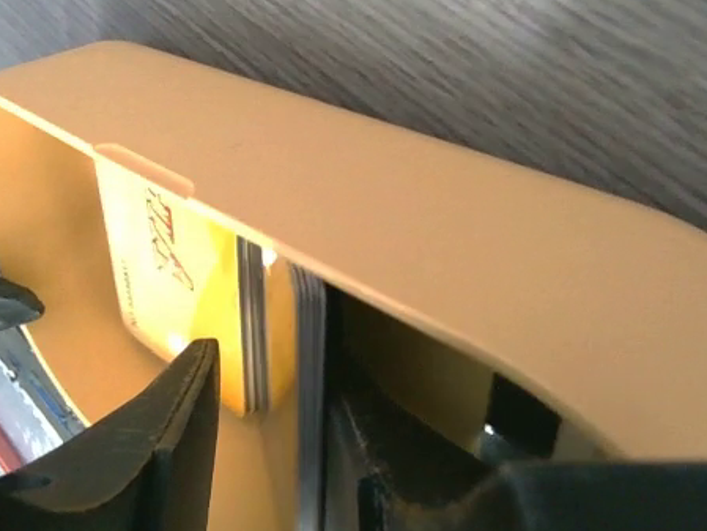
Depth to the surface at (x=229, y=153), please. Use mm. Roughly 104 mm from the viewpoint.
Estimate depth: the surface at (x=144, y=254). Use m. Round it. The surface at (x=144, y=254) sits about 0.18 m away.
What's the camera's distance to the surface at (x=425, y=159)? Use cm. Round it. Looks like 10 cm.
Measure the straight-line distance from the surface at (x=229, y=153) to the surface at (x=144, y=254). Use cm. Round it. I'd say 8 cm.
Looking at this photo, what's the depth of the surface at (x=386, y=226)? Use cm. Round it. That's 9 cm.
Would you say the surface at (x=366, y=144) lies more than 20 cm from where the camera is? No.
